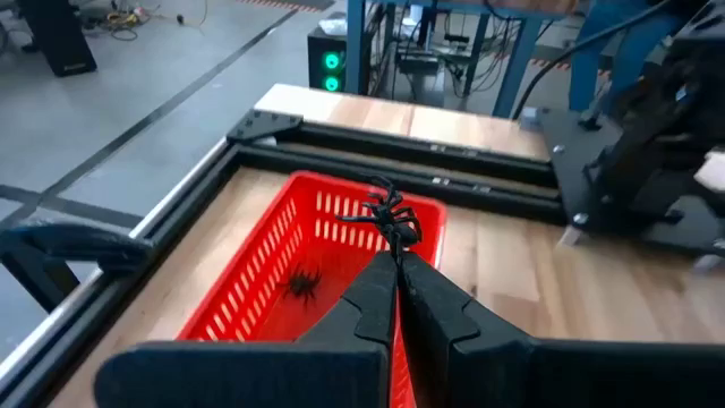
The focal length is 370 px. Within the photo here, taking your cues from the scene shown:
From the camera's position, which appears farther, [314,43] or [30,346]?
[314,43]

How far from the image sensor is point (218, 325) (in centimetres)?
19.6

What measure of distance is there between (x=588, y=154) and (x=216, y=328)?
37.1 centimetres

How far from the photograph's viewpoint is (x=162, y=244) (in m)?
0.269

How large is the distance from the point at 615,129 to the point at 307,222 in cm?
36.3

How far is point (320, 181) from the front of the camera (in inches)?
10.67

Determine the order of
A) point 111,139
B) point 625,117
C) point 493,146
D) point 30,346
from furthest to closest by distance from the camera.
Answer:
1. point 111,139
2. point 493,146
3. point 625,117
4. point 30,346

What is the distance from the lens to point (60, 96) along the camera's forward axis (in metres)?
2.202

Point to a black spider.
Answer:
(390, 215)

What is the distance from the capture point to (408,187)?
343 mm

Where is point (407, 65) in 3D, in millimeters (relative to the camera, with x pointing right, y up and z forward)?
(255, 858, 2212)

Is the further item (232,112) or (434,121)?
(232,112)

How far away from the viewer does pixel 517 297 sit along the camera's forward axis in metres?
0.269

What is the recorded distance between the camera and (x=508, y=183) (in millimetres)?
365

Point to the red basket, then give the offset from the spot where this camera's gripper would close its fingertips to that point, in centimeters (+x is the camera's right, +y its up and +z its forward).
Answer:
(297, 246), offset (-6.2, -1.1, 17.1)

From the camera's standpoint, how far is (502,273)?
0.285m

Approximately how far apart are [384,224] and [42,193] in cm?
196.9

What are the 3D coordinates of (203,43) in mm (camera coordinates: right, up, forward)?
(-1334, 1350, 3006)

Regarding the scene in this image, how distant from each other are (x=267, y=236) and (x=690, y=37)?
0.995 ft
